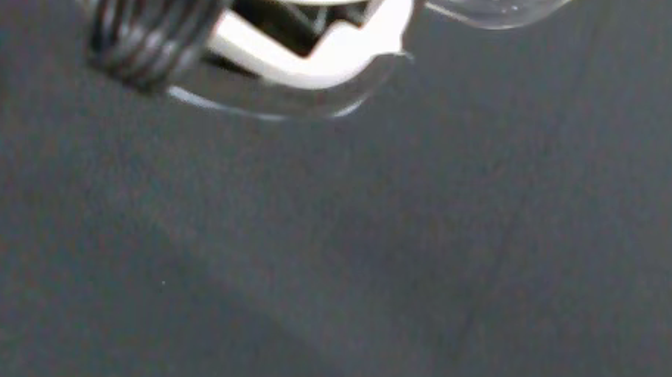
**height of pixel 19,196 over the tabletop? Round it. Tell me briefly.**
It's 0 cm up.

